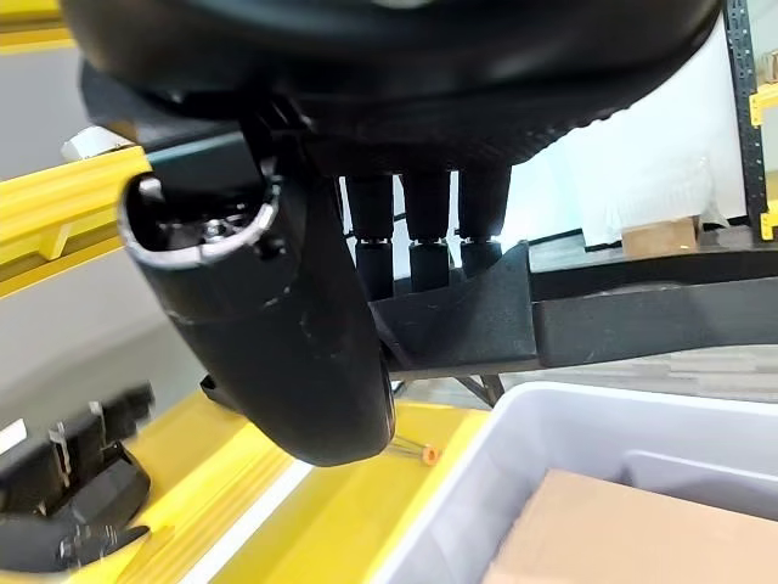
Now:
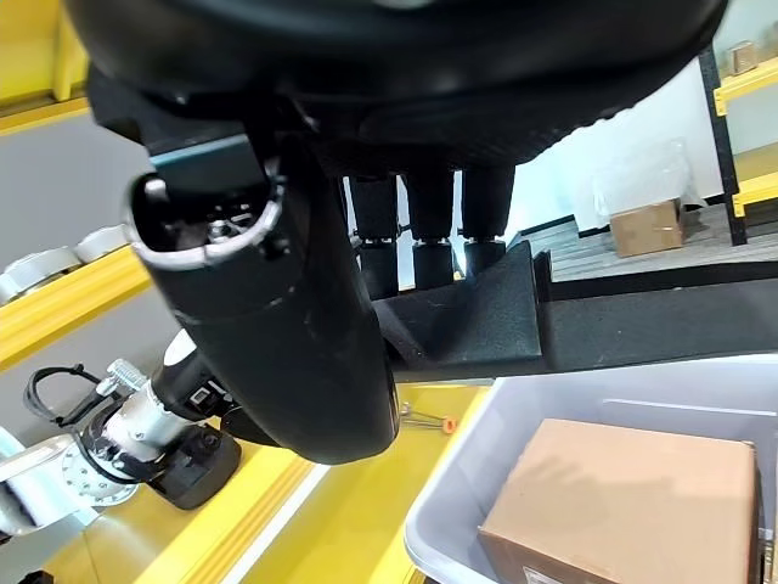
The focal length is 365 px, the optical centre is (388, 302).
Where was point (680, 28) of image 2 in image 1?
on the gripper
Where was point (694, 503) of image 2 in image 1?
out of view
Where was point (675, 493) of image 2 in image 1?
out of view
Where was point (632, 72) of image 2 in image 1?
on the gripper
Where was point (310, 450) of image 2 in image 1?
on the gripper
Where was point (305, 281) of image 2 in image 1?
on the gripper
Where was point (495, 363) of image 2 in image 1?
on the gripper
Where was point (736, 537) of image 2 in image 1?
out of view
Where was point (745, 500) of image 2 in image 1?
out of view
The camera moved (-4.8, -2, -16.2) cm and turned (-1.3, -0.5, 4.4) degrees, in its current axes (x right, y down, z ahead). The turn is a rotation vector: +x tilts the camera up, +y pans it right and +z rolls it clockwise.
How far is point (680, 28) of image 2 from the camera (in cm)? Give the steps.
Same point in image 1: it moves with the camera, so can't triangulate
Estimated depth ≈ 4.5 cm
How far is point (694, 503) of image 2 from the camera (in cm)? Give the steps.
Same point in image 1: out of view, so can't triangulate
Estimated depth ≈ 36.2 cm
